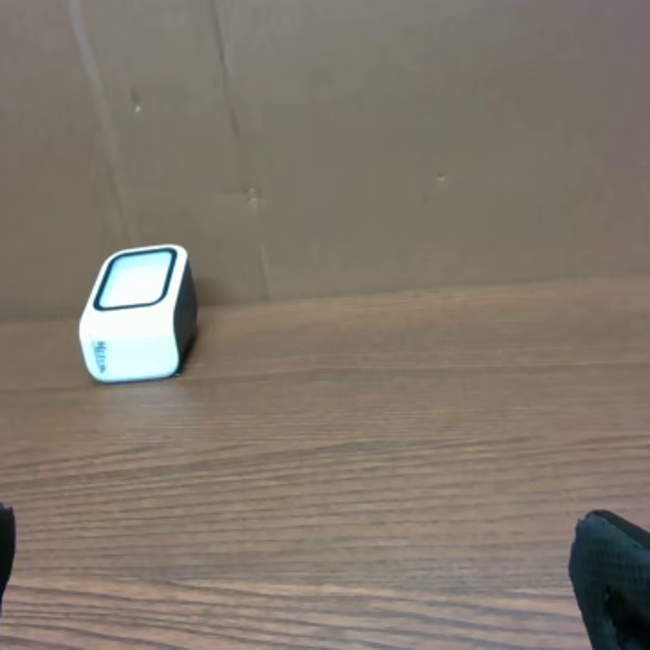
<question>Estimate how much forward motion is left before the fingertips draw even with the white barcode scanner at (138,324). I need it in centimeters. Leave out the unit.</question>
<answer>38.9</answer>
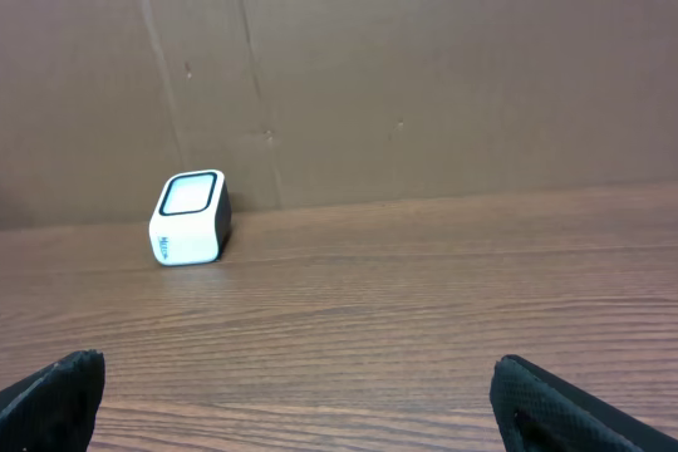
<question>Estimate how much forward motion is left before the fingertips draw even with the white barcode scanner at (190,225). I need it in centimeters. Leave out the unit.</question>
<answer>38.8</answer>
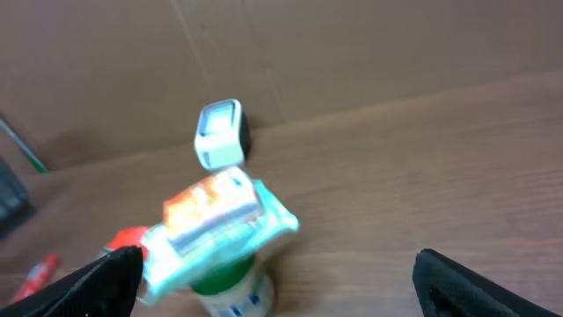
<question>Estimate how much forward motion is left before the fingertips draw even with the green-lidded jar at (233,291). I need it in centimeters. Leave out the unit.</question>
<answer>9.7</answer>
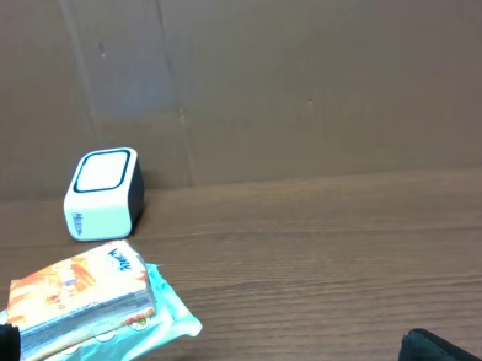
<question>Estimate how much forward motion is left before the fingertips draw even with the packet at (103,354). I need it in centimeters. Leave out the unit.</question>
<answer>8.5</answer>
